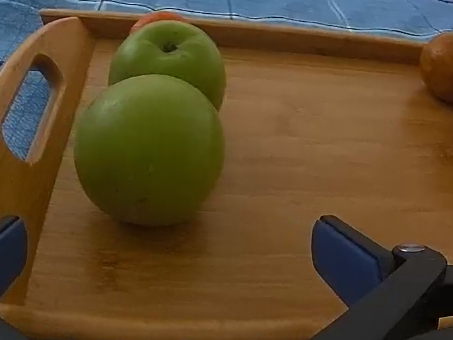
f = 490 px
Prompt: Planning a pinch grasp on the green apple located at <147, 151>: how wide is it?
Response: Something like 5.8 cm.

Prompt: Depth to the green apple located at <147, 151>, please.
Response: It's about 17.4 cm away.

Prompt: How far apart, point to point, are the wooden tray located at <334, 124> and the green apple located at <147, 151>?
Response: I get 14.6 cm.

